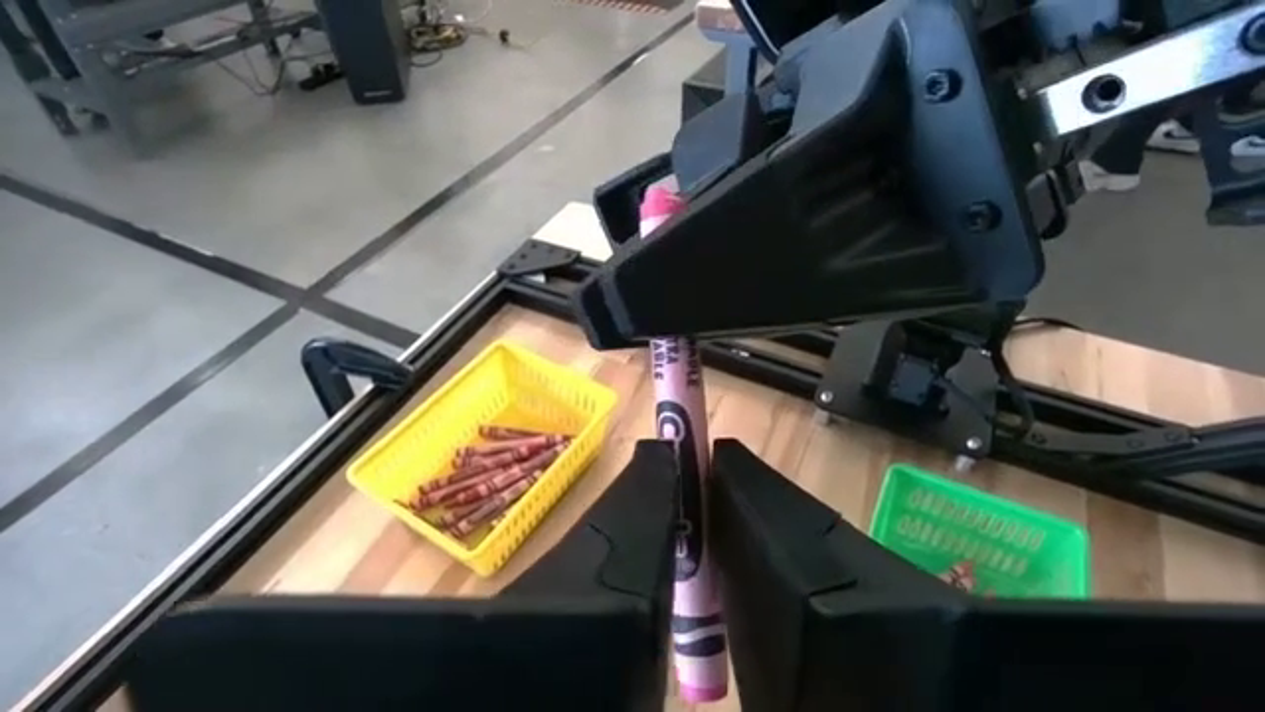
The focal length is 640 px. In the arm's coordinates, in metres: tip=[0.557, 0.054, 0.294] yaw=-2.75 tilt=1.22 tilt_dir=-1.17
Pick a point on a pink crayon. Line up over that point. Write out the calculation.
Pink crayon: at (673, 396)
Going straight down, the gripper lands at: (695, 473)
Offset right in the picture: about -0.004 m
Offset up in the picture: about 0.004 m
Picture right, in the arm's axes = (cos(yaw), sin(yaw)) = (cos(-2.75), sin(-2.75)) = (-0.924, -0.382)
Picture up, in the arm's axes = (-sin(yaw), cos(yaw)) = (0.382, -0.924)
Move = offset right * picture right + offset up * picture up = -0.004 * (-0.924, -0.382) + 0.004 * (0.382, -0.924) = (0.005, -0.002) m
Goal = tip + move = (0.557, 0.054) + (0.005, -0.002) = (0.562, 0.052) m
Distance to move = sqrt(0.005^2 + (-0.002)^2) = 0.005 m
Already lined up (within 0.02 m)? 0.005 < 0.02, so yes
